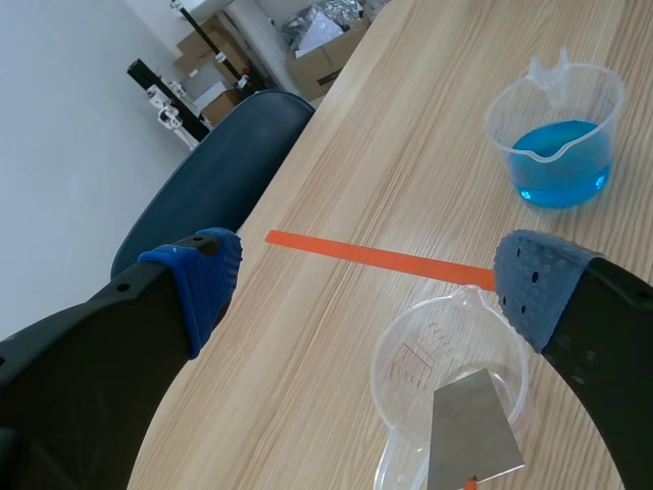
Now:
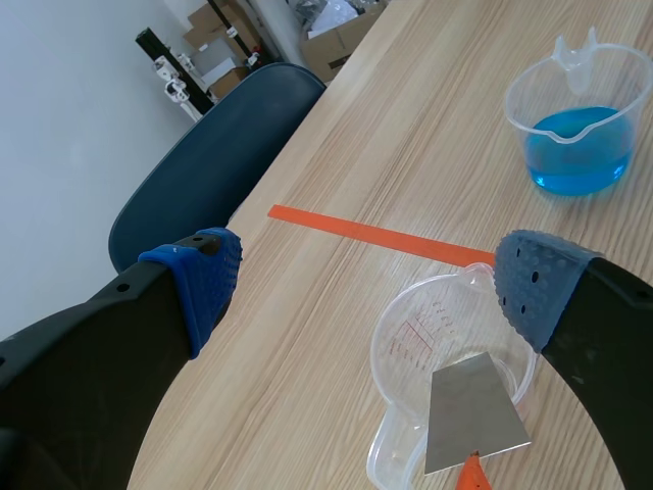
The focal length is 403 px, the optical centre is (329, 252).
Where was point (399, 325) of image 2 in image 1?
[397, 348]
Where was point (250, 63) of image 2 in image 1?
[240, 86]
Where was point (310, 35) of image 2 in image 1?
[298, 54]
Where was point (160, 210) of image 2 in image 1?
[160, 242]
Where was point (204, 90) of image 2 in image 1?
[197, 115]
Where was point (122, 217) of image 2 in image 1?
[123, 251]
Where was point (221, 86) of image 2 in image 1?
[214, 109]
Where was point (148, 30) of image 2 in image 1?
[139, 61]
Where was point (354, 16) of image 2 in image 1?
[339, 33]
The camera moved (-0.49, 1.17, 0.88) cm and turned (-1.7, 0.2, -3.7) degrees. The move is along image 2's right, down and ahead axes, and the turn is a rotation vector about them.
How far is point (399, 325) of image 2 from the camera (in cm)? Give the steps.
In image 1: (397, 348)
Lens distortion: small
Corrected for the turn = (397, 348) rotated by (1.7, -0.2, 3.7) degrees = (389, 340)
Shift in y = 340 - 325 = 15 px
Pixels from centre = 340 - 252 = 88 px
Depth = (focal length * move down - pixels from centre * move ahead) / shift = (403 * 1.17 - 88 * 0.88) / 15 = (471.51 - 77.44) / 15 = 394.07 / 15 = 26.3 cm
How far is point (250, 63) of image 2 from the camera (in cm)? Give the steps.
In image 1: (240, 86)
Lens distortion: small
Corrected for the turn = (240, 86) rotated by (1.7, -0.2, 3.7) degrees = (249, 66)
Shift in y = 66 - 63 = 3 px, too small to triangulate
Estimated depth ~ 194.6 cm
